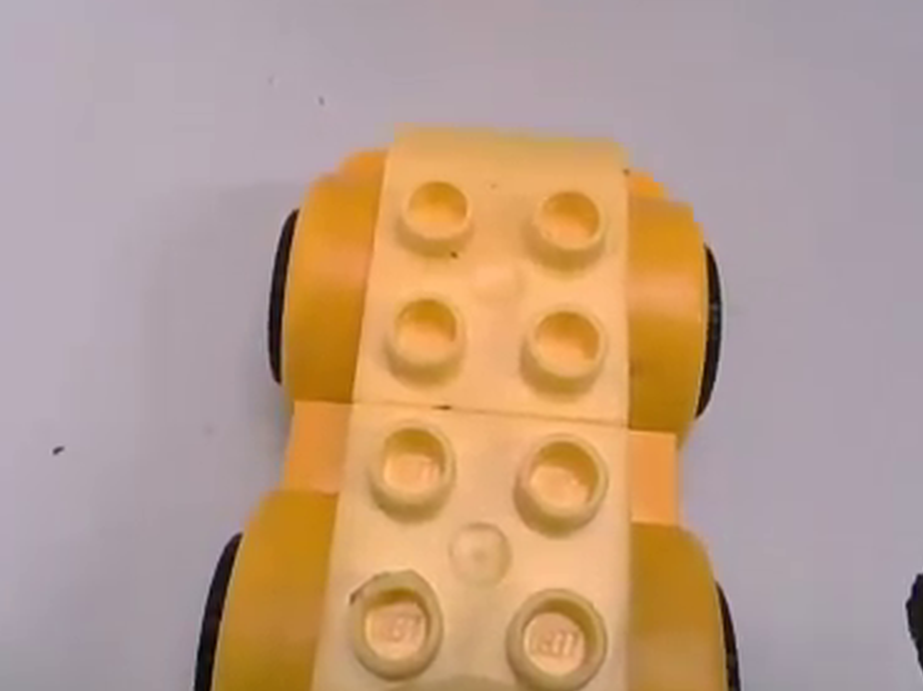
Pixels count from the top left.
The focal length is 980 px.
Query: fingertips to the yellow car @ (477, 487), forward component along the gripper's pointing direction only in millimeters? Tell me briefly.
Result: 13 mm.
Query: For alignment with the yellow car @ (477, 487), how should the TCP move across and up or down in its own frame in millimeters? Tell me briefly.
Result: That's 4 mm to the right and 1 mm up.
